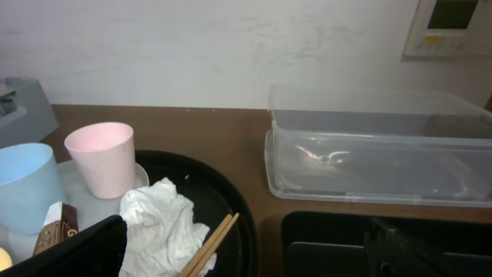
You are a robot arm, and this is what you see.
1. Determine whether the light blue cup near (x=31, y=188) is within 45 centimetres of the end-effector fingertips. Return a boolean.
true
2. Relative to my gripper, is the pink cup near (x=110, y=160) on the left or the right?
left
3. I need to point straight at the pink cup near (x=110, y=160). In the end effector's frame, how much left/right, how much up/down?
To center the pink cup near (x=110, y=160) on the tool axis, the gripper moves 16.0 centimetres left and 7.6 centimetres down.
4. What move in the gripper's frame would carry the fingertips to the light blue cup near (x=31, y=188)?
You'd move 21.7 centimetres left, 8.0 centimetres down and 13.4 centimetres forward.
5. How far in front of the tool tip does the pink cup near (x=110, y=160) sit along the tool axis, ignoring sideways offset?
Close to 18.5 centimetres.
